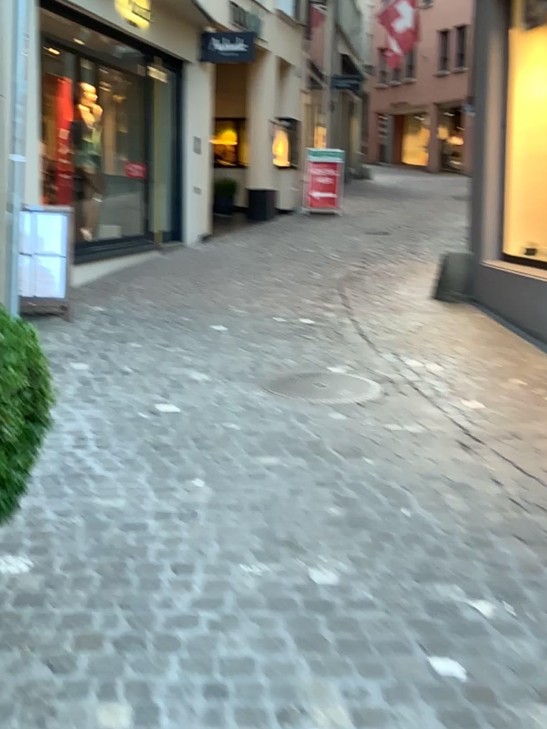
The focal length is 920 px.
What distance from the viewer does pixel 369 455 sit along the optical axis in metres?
4.26

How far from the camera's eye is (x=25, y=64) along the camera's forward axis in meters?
4.28

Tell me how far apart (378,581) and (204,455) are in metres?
1.33

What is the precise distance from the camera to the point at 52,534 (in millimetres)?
3257

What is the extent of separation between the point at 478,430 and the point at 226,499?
162 cm

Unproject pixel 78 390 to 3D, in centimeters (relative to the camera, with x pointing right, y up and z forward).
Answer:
(-105, -14, 501)

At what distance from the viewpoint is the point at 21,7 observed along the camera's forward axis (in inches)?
163

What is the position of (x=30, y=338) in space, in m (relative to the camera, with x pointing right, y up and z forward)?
(-0.44, 0.05, 1.66)

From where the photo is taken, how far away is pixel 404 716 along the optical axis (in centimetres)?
232

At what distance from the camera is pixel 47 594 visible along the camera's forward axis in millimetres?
2850

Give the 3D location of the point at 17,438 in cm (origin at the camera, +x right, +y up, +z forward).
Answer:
(-44, -13, 160)

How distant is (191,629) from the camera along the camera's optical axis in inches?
105

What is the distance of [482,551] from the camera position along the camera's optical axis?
3.29m

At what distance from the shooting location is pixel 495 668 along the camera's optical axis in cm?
255
